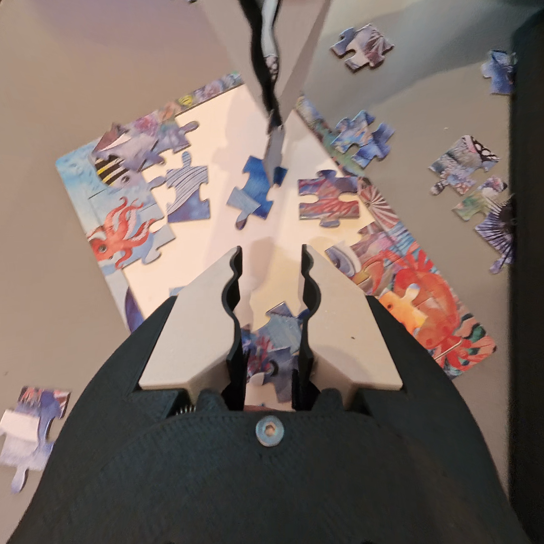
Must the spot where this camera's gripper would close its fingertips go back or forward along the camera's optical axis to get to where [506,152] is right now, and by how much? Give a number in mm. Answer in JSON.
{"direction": "forward", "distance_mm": 33}

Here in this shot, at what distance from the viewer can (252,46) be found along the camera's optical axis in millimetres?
113

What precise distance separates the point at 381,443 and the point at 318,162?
0.19 m

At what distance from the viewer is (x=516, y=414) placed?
146 mm

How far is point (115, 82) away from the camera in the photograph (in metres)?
0.21

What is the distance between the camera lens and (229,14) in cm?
10.3

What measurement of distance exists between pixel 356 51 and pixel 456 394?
278mm

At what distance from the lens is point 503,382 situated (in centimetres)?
15.2

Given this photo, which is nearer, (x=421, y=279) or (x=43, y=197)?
(x=421, y=279)

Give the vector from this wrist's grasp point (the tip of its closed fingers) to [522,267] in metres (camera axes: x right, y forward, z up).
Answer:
(0.173, 0.006, -0.012)

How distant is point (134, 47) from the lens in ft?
0.71

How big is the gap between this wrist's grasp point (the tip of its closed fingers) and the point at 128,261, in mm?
113

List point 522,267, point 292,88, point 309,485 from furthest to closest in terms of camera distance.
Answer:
point 522,267, point 292,88, point 309,485

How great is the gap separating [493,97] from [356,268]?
19.5 cm

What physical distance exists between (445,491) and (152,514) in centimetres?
5.2

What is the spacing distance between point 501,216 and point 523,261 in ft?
0.13

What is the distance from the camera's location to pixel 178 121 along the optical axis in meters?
0.20

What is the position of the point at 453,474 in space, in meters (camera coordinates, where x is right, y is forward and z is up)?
(0.037, 0.046, -0.041)

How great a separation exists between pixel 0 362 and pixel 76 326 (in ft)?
0.19

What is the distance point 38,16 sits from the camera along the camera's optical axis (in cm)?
22.9

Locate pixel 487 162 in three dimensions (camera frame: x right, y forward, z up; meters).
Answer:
(0.173, 0.183, 0.088)

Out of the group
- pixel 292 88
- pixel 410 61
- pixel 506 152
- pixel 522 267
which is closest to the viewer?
pixel 292 88

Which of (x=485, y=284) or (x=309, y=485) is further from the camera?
(x=485, y=284)

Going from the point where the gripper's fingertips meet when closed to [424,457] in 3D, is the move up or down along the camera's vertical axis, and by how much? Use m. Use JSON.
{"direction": "down", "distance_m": 0.052}

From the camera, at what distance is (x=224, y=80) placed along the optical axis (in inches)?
8.12

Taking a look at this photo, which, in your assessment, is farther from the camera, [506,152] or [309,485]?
[506,152]

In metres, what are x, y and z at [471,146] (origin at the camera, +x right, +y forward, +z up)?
(0.163, 0.186, 0.103)
